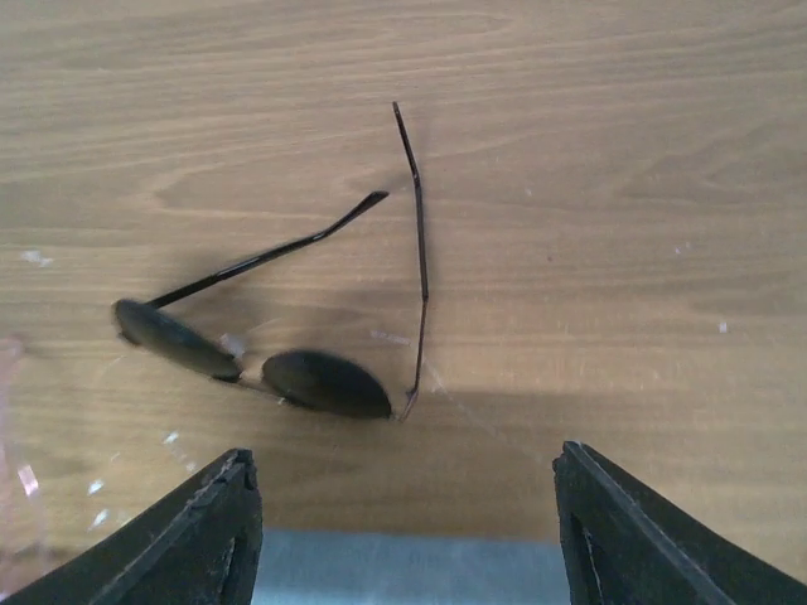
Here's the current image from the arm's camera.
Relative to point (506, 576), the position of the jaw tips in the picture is higher.
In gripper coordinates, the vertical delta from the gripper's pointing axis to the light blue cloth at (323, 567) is 12.9 cm down.
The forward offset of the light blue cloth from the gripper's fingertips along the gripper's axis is 7.2 cm.
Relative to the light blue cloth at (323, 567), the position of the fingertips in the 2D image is higher.
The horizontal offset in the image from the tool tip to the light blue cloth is 3.7 cm left.
